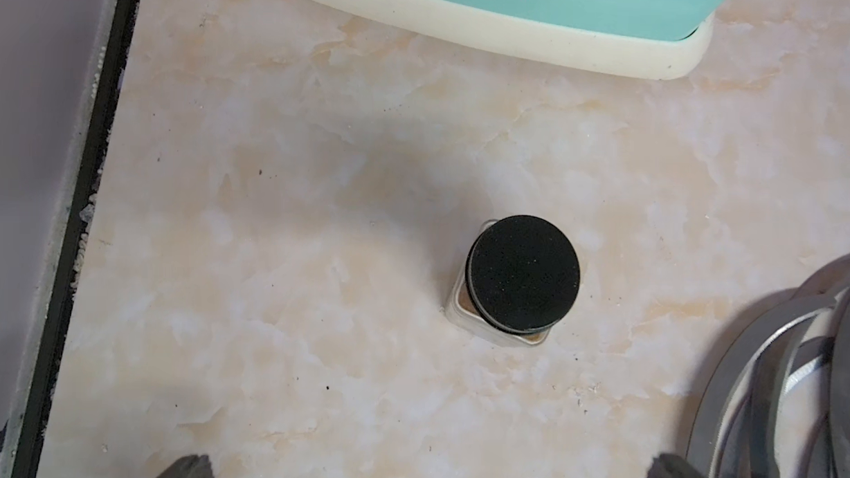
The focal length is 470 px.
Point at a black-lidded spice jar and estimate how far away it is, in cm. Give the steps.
Position in the image: (523, 271)
Edge pixels: (467, 256), (571, 306)
Apparent span = √((571 - 467)² + (306 - 256)²) = 115 px
True span ≈ 4.2 cm
Depth = focal length · true span / apparent span = 470 · 4.2 / 115 = 17.2 cm
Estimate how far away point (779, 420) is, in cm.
26.3
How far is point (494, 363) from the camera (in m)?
0.266
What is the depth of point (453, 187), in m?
0.290
